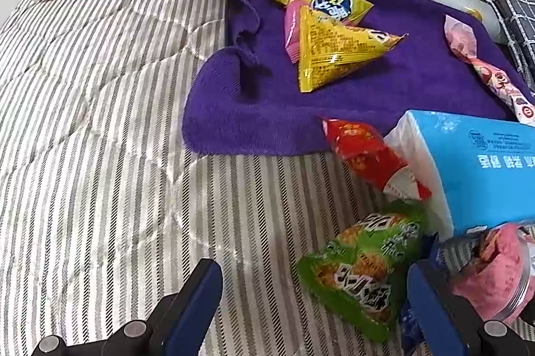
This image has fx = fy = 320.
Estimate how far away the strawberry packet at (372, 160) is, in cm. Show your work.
True span ~ 2.3 cm
Opposite edges: (358, 175), (388, 146)
Apparent span = sqrt((388 - 358)**2 + (175 - 146)**2) = 42 px
Distance = focal length * true span / apparent span = 320 * 2.3 / 42 = 17.5 cm
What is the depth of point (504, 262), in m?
0.159
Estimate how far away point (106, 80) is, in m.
0.211
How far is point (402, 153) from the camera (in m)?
0.208
